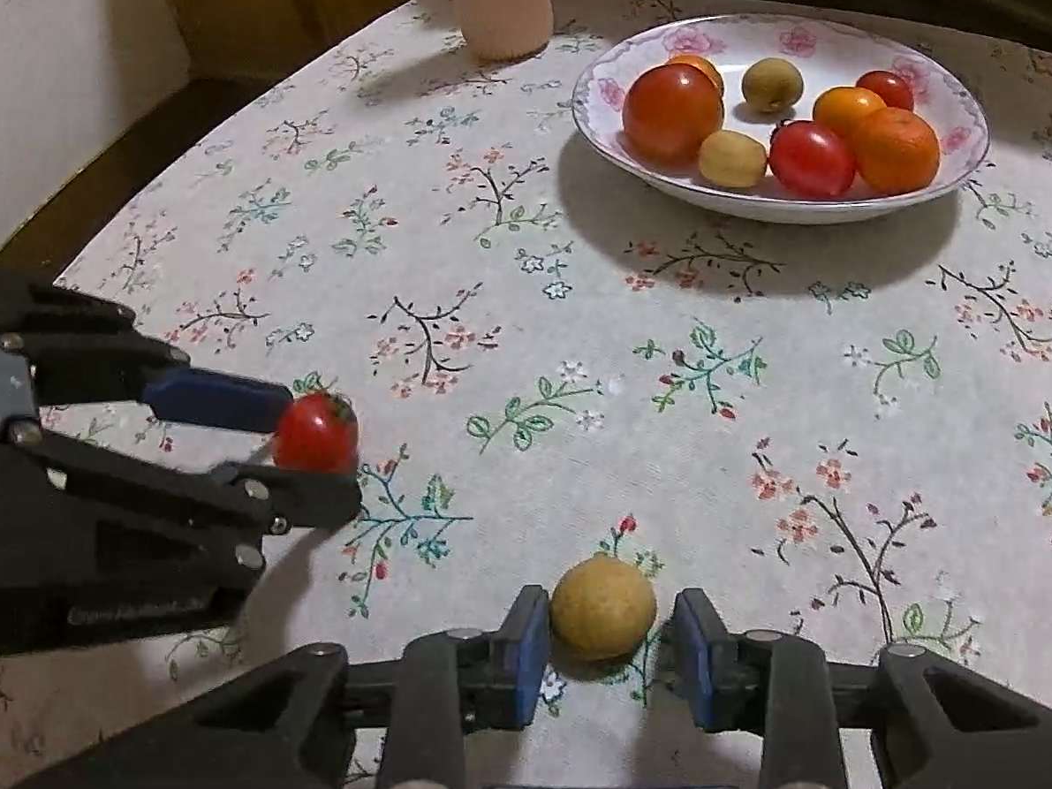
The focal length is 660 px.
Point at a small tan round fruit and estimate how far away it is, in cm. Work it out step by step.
Location: (604, 608)
Opposite edges: (559, 581), (644, 640)
Span in the image = √((644 - 559)² + (640 - 581)²) = 103 px
Actual span ≈ 2.3 cm
Depth = focal length × actual span / span in the image = 660 × 2.3 / 103 = 14.7 cm
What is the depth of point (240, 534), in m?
0.133
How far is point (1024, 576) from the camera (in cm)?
15.9
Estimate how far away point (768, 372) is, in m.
0.209
